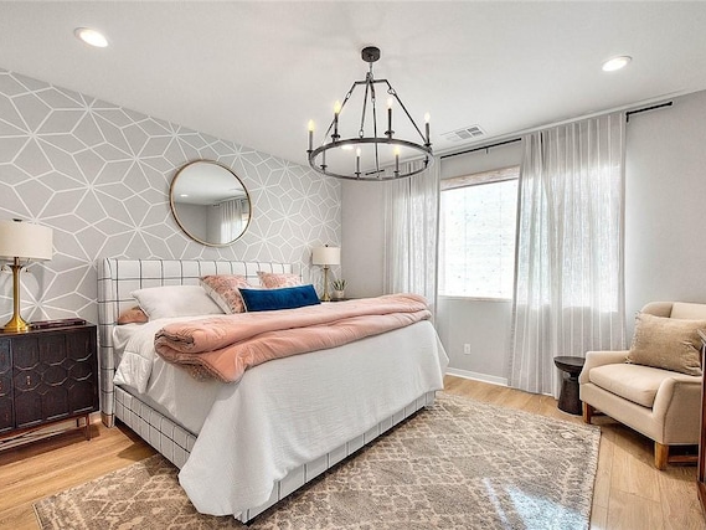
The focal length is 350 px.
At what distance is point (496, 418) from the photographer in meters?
2.82

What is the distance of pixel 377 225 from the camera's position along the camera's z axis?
15.9 ft

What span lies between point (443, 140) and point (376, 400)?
9.33ft

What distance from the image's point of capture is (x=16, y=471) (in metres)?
2.05

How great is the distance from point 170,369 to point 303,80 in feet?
7.04

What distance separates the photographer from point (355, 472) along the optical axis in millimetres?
2042

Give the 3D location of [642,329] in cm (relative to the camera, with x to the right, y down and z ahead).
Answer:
(212, 48, 262)

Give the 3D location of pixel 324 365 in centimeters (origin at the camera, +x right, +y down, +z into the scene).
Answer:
(-16, 55, 189)

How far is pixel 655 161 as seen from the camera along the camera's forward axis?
9.80ft

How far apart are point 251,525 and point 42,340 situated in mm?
1833

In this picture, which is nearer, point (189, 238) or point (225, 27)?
point (225, 27)

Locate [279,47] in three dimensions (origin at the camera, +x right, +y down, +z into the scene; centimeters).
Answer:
(-46, -137, 218)

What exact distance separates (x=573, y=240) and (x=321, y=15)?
111 inches

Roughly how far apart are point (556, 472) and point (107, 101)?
4240 mm

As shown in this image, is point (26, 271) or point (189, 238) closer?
point (26, 271)

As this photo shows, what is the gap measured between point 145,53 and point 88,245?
155cm

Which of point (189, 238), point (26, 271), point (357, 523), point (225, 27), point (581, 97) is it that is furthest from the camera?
point (189, 238)

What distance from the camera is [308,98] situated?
2.84 m

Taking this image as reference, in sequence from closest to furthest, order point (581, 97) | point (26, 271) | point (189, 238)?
point (26, 271) → point (581, 97) → point (189, 238)

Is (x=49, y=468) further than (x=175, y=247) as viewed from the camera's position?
No

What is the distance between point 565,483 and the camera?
197 cm

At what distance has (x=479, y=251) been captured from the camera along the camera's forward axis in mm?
4000

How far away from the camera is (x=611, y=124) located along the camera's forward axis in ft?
10.2
